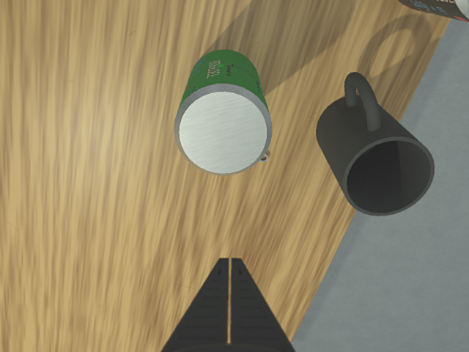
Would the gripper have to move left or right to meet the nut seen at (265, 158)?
Right
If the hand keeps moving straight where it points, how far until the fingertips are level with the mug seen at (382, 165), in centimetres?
20.9 cm
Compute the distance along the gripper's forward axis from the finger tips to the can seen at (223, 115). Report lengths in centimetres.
12.4 cm
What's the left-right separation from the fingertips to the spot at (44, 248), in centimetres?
Left 22.2 cm
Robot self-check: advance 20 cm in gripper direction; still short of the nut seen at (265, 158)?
Yes
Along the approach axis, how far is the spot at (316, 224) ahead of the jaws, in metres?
0.244 m
